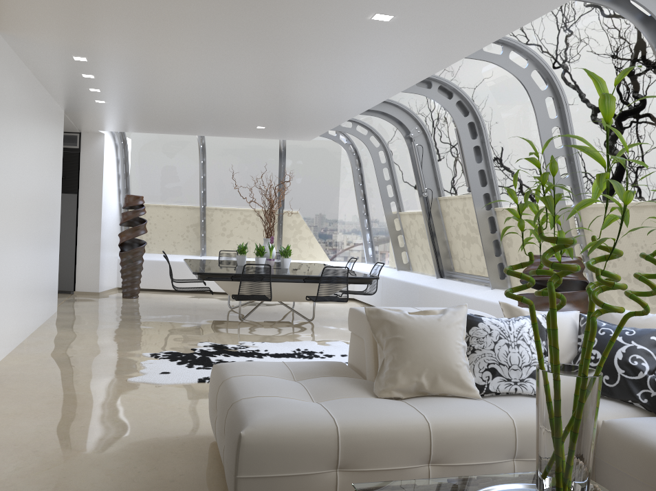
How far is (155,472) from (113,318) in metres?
5.47

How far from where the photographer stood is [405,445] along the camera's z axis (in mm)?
2854

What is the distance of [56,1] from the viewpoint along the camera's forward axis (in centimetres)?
434

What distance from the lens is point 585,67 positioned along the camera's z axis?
5501mm

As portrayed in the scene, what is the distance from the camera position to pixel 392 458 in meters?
2.83

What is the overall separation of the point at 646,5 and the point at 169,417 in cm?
440

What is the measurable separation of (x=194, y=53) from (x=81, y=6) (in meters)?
1.23

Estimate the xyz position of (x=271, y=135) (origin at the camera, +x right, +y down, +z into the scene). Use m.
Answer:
(-0.95, -1.84, 10.18)

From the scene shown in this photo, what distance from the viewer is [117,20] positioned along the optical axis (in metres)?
4.70

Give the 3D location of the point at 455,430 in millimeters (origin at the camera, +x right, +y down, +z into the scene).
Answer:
(613, 890, 2939)

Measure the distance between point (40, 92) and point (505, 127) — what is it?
5.37m

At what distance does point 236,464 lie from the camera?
2654 millimetres

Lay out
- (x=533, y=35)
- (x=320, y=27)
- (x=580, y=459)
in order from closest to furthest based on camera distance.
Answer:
(x=580, y=459)
(x=320, y=27)
(x=533, y=35)

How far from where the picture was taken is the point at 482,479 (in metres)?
2.36

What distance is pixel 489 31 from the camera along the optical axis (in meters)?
4.58

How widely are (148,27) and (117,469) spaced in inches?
131

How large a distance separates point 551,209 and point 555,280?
27 centimetres

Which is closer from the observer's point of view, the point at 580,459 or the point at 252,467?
the point at 580,459

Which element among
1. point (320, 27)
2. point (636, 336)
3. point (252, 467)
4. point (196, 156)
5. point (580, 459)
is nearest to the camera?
point (580, 459)

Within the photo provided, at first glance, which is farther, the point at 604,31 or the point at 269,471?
the point at 604,31

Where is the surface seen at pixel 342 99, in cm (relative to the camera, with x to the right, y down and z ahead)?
(17, -171, 717)

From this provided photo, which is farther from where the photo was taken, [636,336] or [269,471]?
[636,336]

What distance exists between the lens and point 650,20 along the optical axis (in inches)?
173
